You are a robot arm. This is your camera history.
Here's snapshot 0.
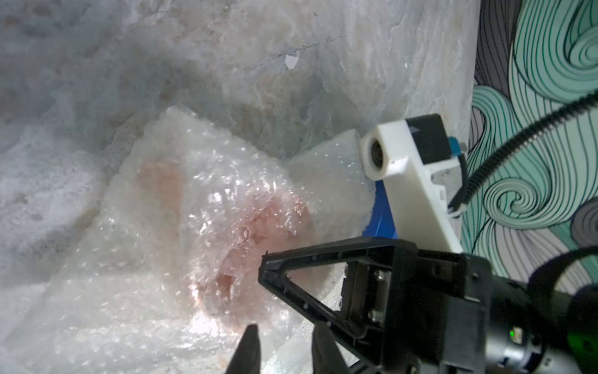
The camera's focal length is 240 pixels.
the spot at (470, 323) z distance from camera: 11.2 cm
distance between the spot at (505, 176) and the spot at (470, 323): 69.4 cm
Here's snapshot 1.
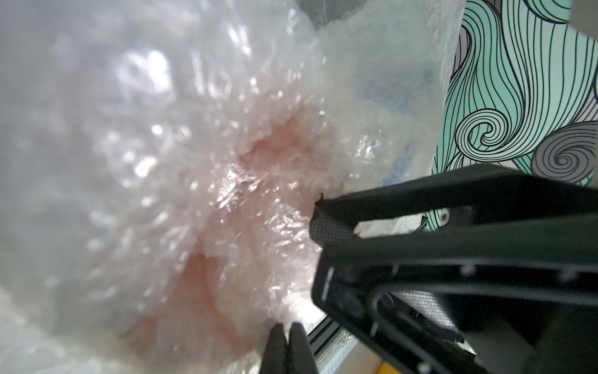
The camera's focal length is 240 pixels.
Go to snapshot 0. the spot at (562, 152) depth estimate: 56.7 cm
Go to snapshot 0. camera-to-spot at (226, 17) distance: 22.3 cm
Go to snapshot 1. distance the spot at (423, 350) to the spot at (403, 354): 0.6 cm
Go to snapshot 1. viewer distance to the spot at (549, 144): 58.2 cm
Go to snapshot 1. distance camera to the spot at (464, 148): 68.5 cm
